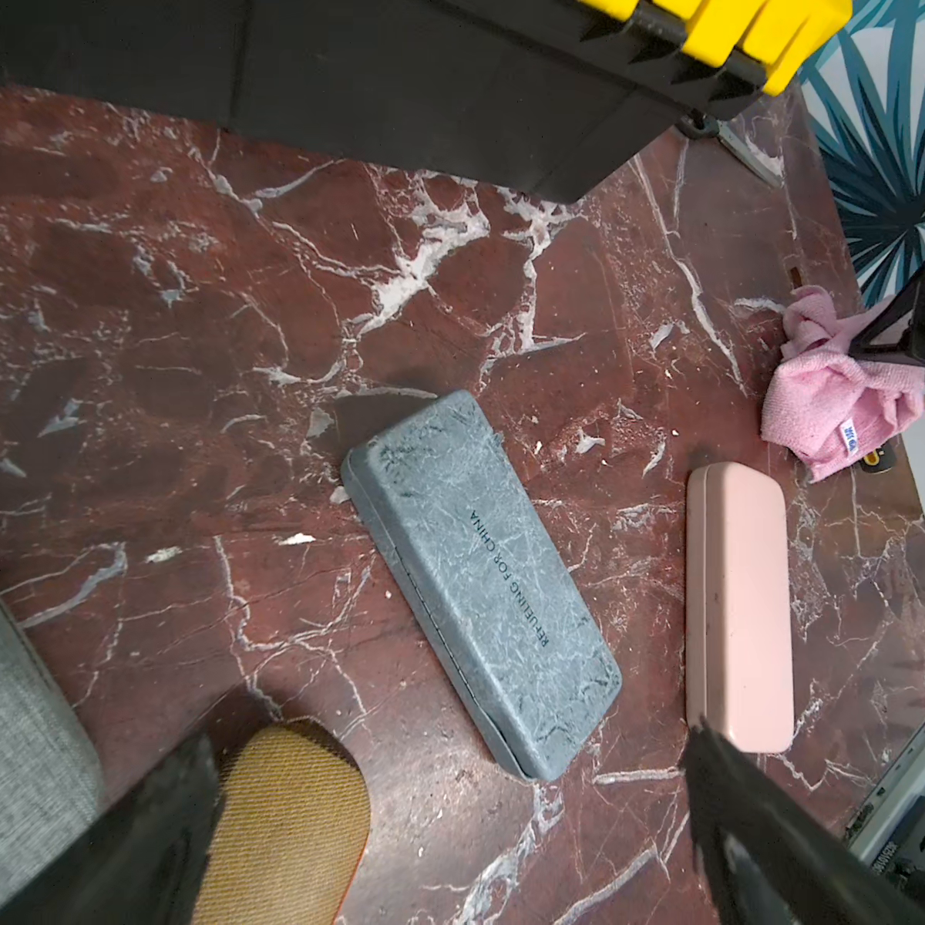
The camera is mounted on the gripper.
**Question:** A vertical line starts at the photo's centre and slides sideways. To reach a side edge without ever crossing the pink wiping cloth seen at <829, 390>, which way should it slide, left or right?
**Answer:** left

**Question:** Scanning the photo from its right edge to its left, does the centre come after or before the pink eyeglass case seen at <737, 502>?
**Answer:** after

